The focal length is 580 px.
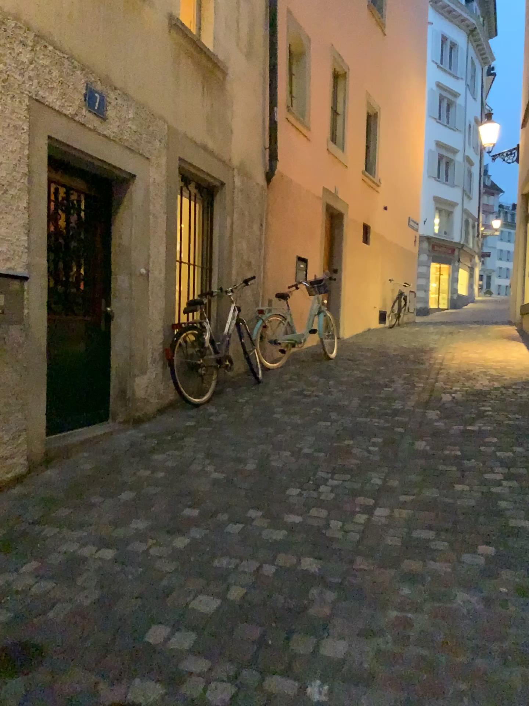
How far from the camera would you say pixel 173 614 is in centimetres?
206

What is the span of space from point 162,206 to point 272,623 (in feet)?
11.7

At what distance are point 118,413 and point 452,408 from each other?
8.66 ft

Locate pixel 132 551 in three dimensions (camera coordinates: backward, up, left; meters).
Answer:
(-2.51, -0.88, 0.56)

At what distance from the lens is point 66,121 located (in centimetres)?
364

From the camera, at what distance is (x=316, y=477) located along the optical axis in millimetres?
3361

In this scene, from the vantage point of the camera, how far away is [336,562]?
2412 millimetres

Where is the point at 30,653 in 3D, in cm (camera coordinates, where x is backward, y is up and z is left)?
(-188, -99, 75)

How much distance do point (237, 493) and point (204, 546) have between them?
1.97ft

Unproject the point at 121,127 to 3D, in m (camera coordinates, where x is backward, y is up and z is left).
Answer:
(-4.23, 1.58, 1.03)

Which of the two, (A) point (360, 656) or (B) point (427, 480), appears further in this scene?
(B) point (427, 480)

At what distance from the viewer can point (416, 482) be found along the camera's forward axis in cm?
324

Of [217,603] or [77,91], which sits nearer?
[217,603]

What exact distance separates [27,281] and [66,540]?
1569 millimetres

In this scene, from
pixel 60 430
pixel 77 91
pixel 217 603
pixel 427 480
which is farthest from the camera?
pixel 60 430

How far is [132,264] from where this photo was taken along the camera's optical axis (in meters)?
4.57

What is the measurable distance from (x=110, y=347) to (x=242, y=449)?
4.59 feet

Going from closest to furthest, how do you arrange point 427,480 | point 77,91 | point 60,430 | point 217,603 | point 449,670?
point 449,670
point 217,603
point 427,480
point 77,91
point 60,430

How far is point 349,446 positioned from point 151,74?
3248 mm

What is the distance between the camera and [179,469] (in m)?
3.52

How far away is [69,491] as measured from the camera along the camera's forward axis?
3.19m

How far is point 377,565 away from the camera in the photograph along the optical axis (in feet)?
7.81
